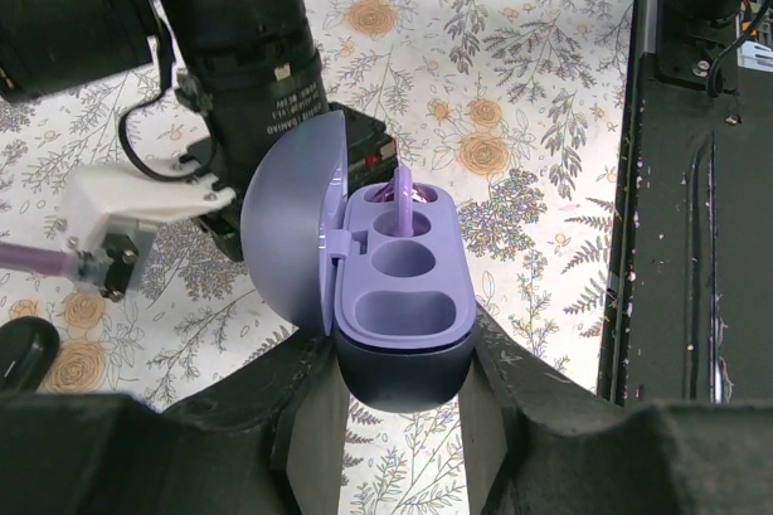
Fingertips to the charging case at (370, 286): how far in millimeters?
45
